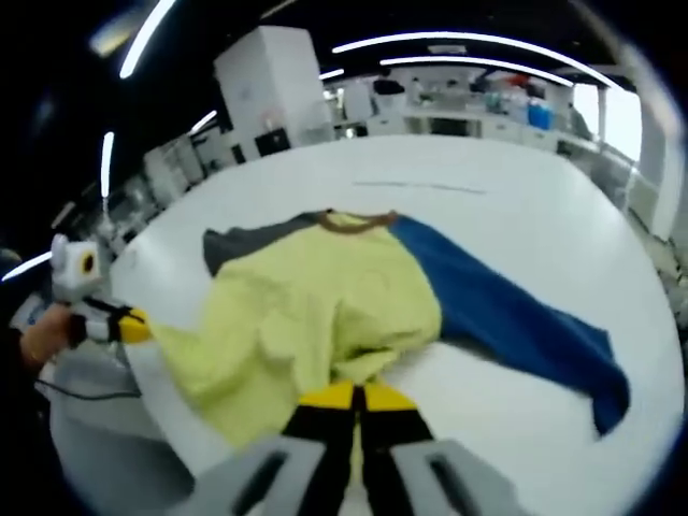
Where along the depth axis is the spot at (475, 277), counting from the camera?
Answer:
About 220mm
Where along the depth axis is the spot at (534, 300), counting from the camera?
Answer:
About 168mm
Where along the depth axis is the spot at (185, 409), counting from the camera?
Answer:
About 177mm
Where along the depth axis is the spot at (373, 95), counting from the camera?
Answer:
About 1795mm
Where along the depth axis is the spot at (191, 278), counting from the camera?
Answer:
About 361mm
